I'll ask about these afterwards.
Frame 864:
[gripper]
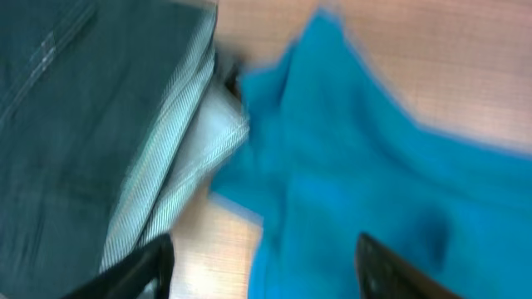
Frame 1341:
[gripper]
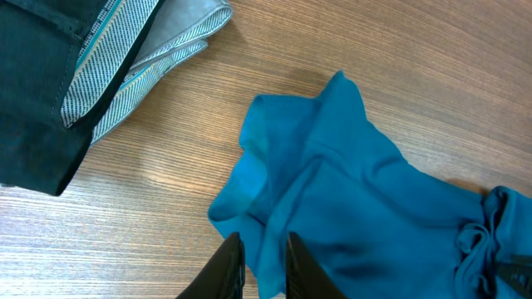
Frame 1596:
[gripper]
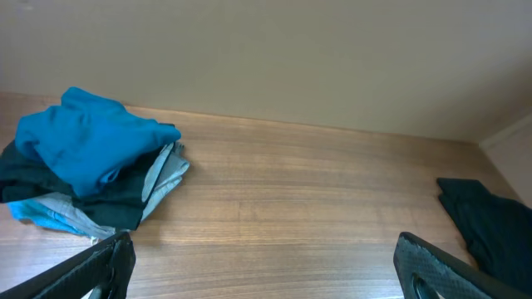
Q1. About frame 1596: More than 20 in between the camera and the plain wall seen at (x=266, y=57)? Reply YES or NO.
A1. YES.

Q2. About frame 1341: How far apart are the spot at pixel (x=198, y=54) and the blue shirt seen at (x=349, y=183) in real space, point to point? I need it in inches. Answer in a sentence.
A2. The real-world distance between the spot at pixel (x=198, y=54) and the blue shirt seen at (x=349, y=183) is approximately 8.2 in.

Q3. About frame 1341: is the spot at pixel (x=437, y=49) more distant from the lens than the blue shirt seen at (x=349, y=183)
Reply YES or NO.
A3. YES.

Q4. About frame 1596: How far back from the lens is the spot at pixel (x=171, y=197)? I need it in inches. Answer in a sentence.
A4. The z-distance from the camera to the spot at pixel (x=171, y=197) is 23.3 in.

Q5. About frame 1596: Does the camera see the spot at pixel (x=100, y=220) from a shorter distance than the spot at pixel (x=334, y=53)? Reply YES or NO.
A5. YES.

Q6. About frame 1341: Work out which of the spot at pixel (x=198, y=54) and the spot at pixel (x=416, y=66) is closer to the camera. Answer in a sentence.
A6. Looking at the spot at pixel (x=198, y=54) and the spot at pixel (x=416, y=66), the camera sits closer to the spot at pixel (x=198, y=54).

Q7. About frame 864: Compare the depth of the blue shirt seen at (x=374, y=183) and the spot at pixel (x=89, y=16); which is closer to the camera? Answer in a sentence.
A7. From the camera's viewpoint, the closer of the blue shirt seen at (x=374, y=183) and the spot at pixel (x=89, y=16) is the spot at pixel (x=89, y=16).

